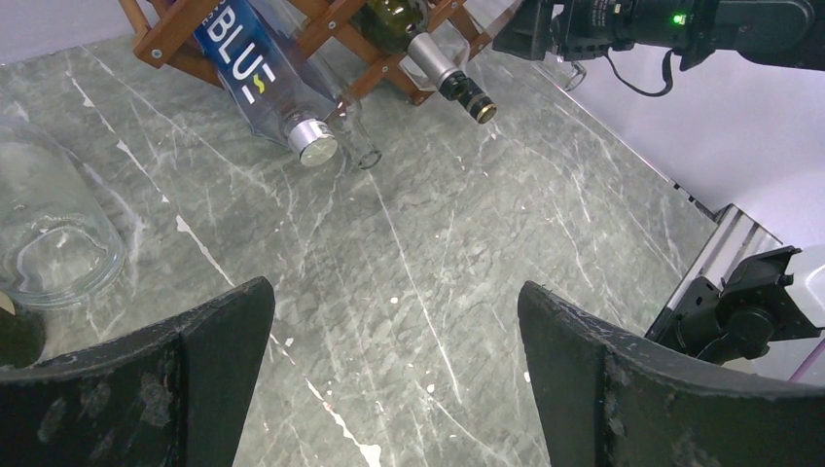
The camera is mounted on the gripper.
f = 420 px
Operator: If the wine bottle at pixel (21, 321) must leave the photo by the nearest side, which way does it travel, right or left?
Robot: left
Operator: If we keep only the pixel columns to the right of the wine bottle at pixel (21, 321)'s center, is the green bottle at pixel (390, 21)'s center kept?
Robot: yes
